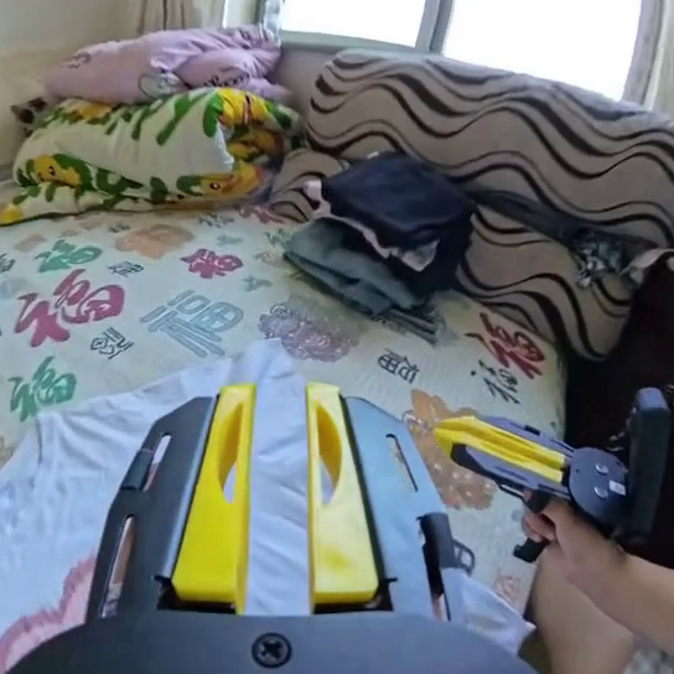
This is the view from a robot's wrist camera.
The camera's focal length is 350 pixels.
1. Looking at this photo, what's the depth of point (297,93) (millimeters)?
1290 millimeters.
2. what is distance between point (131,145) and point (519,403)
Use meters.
1.393 meters.
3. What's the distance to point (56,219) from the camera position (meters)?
0.966 meters.
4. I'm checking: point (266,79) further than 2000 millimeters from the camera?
No.
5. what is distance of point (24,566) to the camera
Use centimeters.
25.7 centimeters.
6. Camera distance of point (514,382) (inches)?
31.8 inches.
